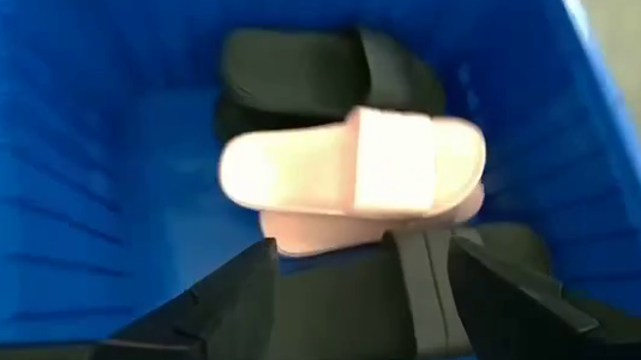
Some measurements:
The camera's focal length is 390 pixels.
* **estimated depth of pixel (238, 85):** 35.3 centimeters
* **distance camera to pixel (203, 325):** 6.0 centimeters
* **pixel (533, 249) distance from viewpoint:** 36.5 centimeters
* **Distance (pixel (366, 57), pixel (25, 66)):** 26.2 centimeters
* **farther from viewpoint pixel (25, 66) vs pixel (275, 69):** Pixel (275, 69)
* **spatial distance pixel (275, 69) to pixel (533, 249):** 29.7 centimeters
